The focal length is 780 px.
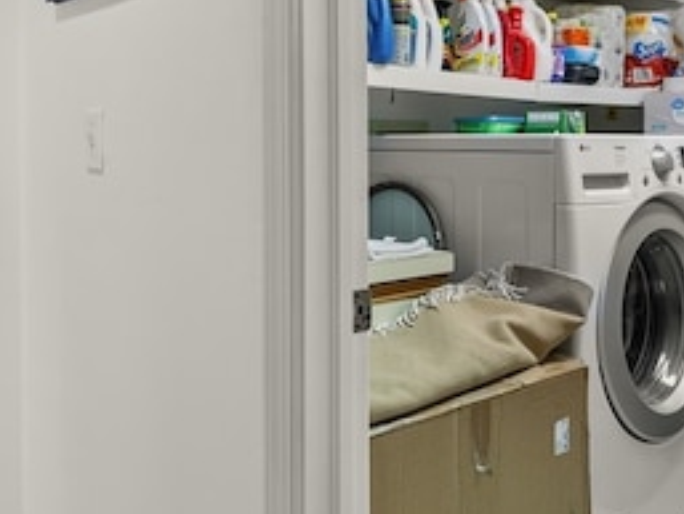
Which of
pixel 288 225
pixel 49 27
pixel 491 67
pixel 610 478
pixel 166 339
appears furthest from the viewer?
pixel 491 67

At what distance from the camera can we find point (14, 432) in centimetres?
180

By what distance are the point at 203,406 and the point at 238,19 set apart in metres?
0.58

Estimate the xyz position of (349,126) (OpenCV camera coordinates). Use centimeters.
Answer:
(1, -18, 106)

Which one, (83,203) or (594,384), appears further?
(594,384)

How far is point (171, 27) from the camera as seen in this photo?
3.95ft

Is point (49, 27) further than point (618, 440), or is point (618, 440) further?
point (618, 440)

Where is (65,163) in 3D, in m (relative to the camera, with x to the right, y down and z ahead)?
(-0.56, -0.19, 1.53)

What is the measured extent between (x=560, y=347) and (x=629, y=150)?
0.50m

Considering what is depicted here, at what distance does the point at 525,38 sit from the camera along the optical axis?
233 cm

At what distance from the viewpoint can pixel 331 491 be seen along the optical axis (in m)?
1.12

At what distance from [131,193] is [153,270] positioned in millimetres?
144

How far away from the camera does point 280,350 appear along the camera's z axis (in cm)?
108

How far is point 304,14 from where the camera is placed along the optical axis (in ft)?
3.28

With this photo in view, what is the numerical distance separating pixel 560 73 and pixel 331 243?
1750mm

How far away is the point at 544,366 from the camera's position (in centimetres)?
165

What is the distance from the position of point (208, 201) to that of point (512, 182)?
0.90 metres

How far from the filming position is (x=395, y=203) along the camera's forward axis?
216 centimetres

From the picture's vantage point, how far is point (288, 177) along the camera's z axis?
40.5 inches

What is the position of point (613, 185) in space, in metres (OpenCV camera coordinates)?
(0.61, -0.17, 1.84)

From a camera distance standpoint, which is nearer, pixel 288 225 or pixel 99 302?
pixel 288 225

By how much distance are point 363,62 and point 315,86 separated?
89mm

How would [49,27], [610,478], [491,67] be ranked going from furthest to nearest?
[491,67], [610,478], [49,27]
